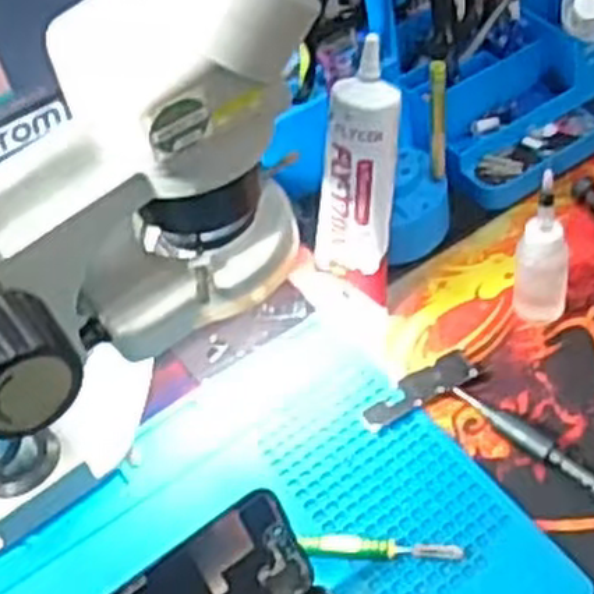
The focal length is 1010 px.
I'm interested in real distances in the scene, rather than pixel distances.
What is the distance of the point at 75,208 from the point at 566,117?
0.36 meters

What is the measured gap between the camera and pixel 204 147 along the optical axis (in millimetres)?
439

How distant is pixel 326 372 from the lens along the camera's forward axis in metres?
0.59

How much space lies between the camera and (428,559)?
0.51 m

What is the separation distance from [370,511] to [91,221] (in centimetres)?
20.9

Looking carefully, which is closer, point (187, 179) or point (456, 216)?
point (187, 179)

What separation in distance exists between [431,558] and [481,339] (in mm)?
137

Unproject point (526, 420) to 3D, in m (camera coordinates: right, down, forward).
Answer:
(0.125, 0.067, 0.547)

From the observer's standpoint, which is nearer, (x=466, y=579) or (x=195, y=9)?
(x=195, y=9)

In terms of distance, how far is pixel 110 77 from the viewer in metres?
0.45

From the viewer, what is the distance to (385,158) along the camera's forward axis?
551 millimetres

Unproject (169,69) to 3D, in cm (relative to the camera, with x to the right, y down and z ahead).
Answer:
(-5.3, -9.6, 42.7)

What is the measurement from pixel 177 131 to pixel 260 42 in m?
0.05

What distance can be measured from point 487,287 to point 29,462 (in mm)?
280

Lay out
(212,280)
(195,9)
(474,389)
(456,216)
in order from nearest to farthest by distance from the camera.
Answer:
(195,9) < (212,280) < (474,389) < (456,216)

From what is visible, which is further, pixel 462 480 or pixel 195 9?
pixel 462 480

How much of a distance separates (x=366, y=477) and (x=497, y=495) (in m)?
0.07

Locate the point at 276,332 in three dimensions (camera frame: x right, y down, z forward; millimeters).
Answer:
(-12, 21, 617)

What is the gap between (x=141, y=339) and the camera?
49.9cm

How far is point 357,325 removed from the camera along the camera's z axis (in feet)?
2.00

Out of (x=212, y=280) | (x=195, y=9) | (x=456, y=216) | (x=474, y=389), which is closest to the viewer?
(x=195, y=9)

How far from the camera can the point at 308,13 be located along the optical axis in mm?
420

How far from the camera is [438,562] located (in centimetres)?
50.8
